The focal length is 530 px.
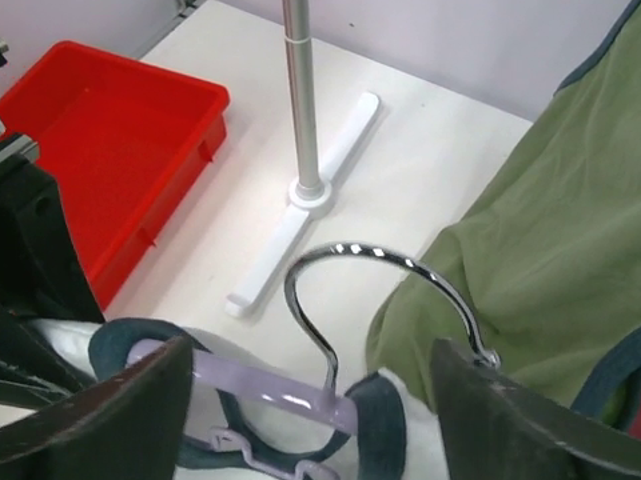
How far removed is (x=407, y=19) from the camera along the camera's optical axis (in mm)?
745

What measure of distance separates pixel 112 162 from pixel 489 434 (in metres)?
0.73

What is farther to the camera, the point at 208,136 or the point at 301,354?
the point at 208,136

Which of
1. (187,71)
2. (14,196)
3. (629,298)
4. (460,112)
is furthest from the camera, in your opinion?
(187,71)

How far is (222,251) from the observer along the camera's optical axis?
2.157 feet

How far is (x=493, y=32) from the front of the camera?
0.68m

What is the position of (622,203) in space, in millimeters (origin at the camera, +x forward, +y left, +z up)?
(331, -192, 23)

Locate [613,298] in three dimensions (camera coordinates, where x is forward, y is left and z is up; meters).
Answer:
(0.304, -0.173, -0.034)

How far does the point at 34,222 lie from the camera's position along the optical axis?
189mm

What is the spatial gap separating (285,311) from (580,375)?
1.155 feet

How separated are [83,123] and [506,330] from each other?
66.2 cm

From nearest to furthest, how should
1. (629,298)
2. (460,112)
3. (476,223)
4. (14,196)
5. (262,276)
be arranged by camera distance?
(14,196), (629,298), (476,223), (262,276), (460,112)

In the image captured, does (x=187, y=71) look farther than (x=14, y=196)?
Yes

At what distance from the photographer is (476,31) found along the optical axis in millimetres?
696

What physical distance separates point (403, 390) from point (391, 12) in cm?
68.6

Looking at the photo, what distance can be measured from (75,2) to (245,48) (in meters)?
0.26

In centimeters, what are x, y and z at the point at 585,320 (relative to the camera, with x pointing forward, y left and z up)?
(33.9, -17.4, -5.3)

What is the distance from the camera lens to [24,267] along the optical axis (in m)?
0.20

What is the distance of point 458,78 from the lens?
764mm

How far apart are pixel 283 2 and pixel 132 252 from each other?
1.127 feet

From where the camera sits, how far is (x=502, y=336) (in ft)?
1.61

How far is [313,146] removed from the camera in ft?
1.92

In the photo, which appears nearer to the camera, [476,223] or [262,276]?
[476,223]
